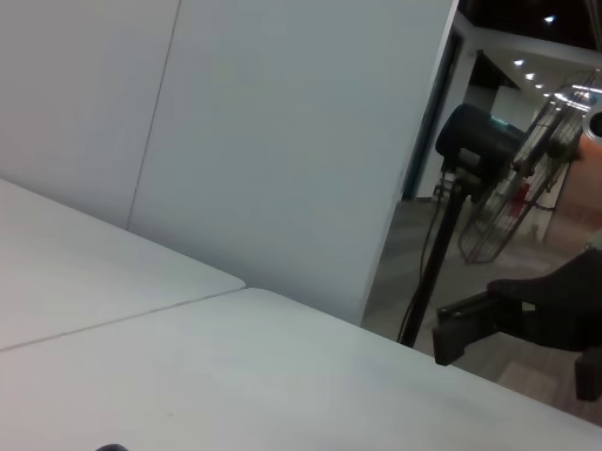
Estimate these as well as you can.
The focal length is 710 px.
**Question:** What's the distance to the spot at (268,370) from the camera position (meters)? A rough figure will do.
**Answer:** 0.69 meters.

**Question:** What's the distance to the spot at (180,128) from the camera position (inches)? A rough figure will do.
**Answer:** 42 inches.

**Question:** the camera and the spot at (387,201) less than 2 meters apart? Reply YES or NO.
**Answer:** YES.

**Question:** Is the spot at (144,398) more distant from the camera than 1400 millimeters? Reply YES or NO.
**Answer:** NO.

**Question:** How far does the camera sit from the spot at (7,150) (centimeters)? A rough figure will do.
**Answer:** 118 centimeters.

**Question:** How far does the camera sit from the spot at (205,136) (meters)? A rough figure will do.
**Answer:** 1.04 meters.

